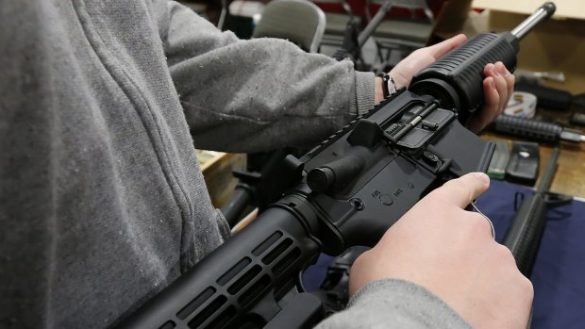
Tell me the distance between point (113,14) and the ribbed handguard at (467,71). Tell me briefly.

I get 454 mm.

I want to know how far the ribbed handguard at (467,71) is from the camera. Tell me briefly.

That's 855 mm.

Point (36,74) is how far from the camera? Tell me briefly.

About 474 mm.

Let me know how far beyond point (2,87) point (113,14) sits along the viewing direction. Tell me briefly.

Approximately 119 mm.

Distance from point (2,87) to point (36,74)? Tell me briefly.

Estimated: 23 mm.

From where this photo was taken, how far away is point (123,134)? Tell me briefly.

Estimated at 566 mm.

